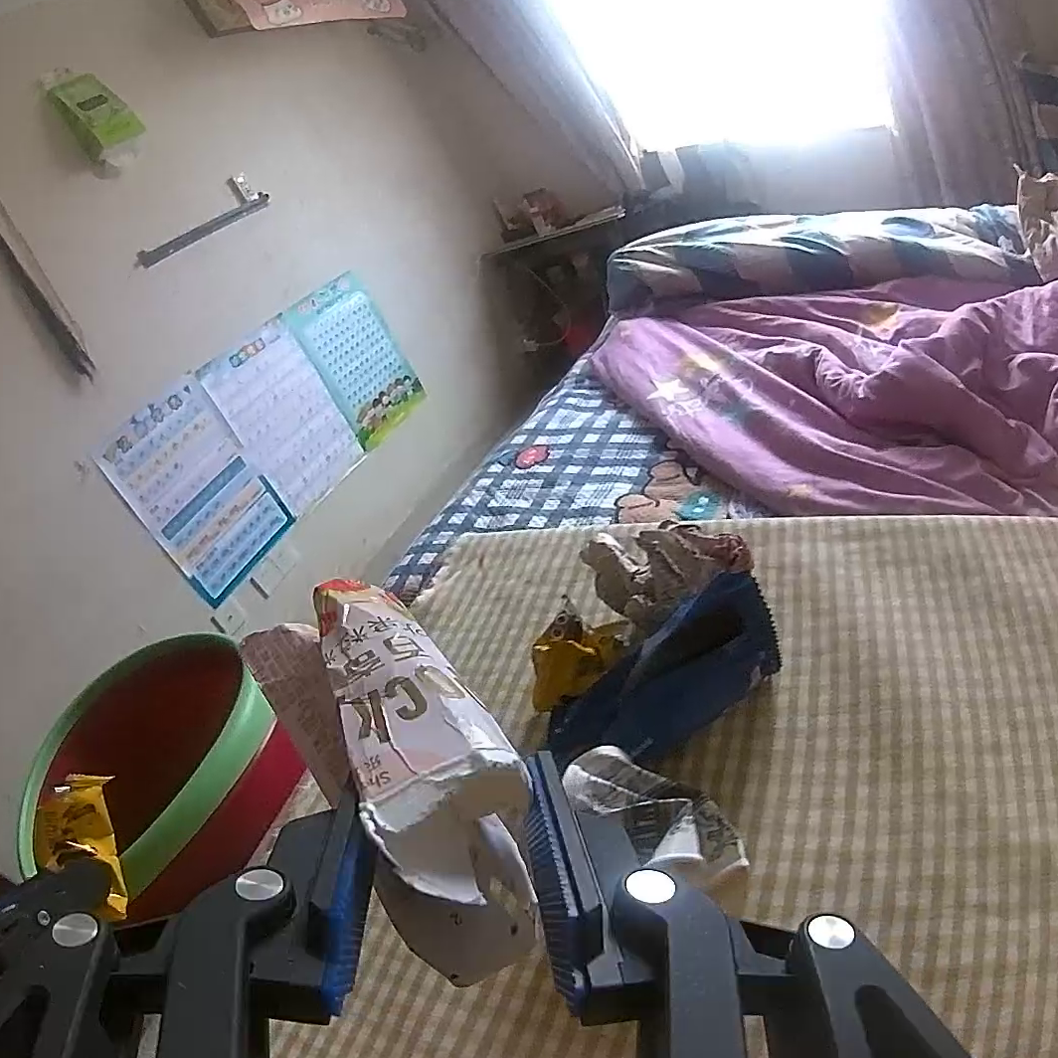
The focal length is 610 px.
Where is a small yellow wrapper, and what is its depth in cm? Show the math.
Location: (574, 658)
Endpoints: (536, 712), (589, 628)
Apparent size = sqrt((589 - 536)**2 + (712 - 628)**2) = 99 px
True size ~ 5.1 cm
Distance from the camera = focal length * true size / apparent size = 610 * 5.1 / 99 = 31.4 cm
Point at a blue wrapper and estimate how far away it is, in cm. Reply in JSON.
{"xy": [678, 678], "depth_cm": 24.0}
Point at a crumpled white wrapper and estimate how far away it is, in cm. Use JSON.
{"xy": [658, 817], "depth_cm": 20.8}
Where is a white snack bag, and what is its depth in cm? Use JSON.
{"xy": [410, 718], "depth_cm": 11.5}
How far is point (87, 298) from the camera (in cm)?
123.8
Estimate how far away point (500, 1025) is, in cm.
20.4
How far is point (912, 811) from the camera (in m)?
0.184
